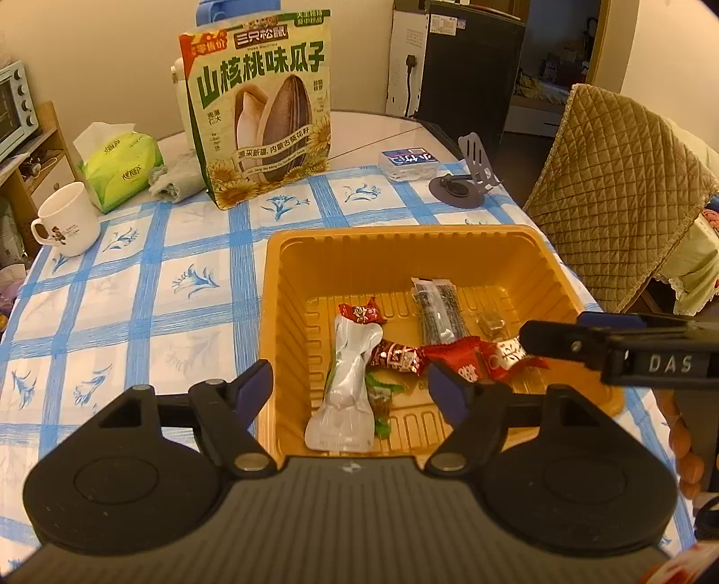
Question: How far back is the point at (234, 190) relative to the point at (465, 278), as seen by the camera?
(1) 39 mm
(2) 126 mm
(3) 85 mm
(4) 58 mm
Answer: (3) 85 mm

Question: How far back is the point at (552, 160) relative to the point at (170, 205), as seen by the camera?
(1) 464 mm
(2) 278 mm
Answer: (2) 278 mm

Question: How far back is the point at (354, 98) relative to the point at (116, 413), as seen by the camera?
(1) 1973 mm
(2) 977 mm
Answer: (2) 977 mm

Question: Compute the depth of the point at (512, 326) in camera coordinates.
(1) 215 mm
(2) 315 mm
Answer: (2) 315 mm

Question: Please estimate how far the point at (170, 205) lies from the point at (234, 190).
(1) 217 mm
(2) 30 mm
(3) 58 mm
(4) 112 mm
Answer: (4) 112 mm

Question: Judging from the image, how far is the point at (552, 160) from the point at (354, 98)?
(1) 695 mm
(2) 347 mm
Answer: (1) 695 mm

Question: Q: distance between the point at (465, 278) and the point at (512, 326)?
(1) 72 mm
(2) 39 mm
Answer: (1) 72 mm

